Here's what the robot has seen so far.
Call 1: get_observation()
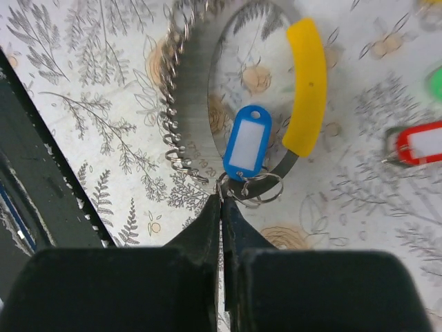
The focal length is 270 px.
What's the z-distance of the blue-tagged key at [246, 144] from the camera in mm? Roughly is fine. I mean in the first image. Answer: 147
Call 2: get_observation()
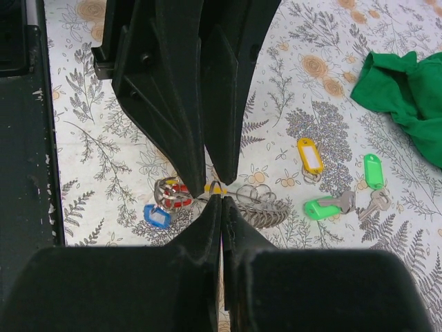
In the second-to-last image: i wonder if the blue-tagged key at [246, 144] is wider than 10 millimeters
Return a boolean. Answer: True
